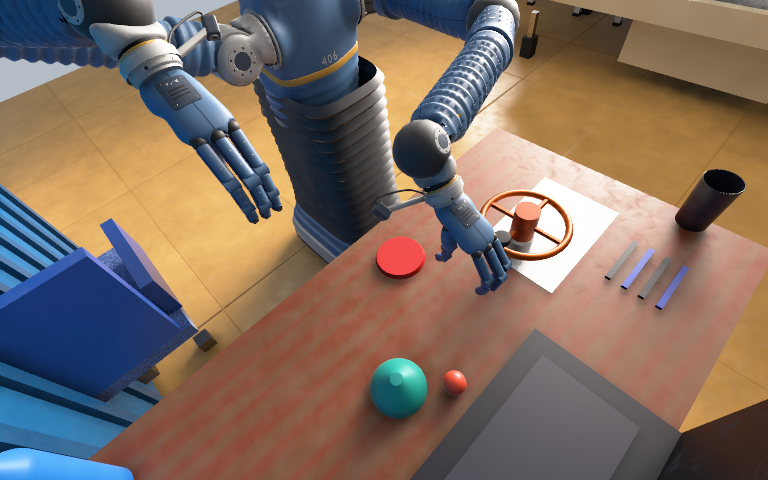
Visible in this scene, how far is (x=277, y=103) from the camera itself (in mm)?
1182

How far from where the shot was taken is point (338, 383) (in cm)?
74.7

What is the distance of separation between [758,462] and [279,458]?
0.664m

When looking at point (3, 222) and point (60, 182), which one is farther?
point (60, 182)

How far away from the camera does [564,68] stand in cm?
264.4

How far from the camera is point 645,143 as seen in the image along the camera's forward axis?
2.109 m

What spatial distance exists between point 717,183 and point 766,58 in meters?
1.811

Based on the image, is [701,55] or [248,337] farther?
[701,55]

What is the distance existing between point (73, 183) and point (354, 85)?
7.388ft

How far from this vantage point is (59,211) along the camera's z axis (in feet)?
7.510

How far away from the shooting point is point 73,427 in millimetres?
896

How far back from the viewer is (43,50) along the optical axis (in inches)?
27.18

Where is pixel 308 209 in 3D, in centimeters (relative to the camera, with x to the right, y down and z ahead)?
(-33.0, -13.3, 165.2)

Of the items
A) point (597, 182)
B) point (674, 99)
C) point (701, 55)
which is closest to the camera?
point (597, 182)

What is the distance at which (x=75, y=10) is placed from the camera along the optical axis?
1.236 feet

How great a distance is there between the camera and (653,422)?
634 millimetres

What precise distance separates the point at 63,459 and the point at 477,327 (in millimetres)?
722

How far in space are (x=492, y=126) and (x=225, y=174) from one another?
2.195 m

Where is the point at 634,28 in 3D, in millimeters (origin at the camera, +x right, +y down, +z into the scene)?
(1490, -1258, 2246)

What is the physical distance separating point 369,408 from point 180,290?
1481mm

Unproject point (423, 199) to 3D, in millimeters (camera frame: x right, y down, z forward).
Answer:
(61, -63, 585)

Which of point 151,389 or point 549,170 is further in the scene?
point 151,389

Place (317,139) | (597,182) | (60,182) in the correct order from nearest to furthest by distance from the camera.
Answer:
(597,182)
(317,139)
(60,182)
